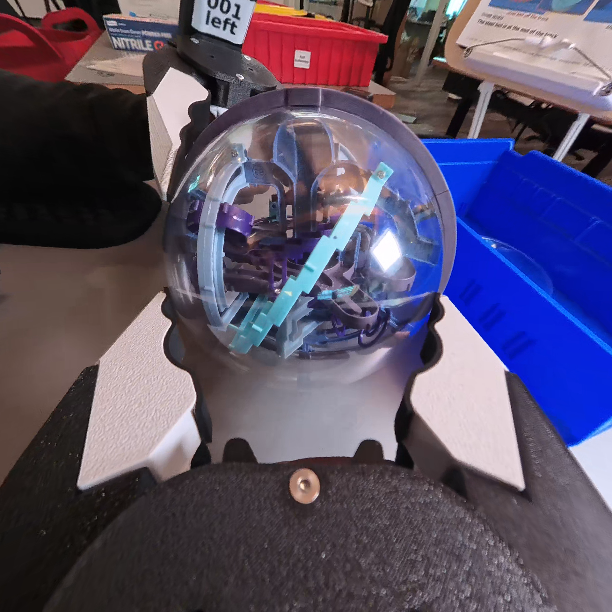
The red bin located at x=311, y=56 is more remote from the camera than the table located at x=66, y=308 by 40.1 cm.
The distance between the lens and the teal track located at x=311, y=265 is 10.1 cm.
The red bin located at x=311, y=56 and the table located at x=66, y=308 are 76.4 cm apart.
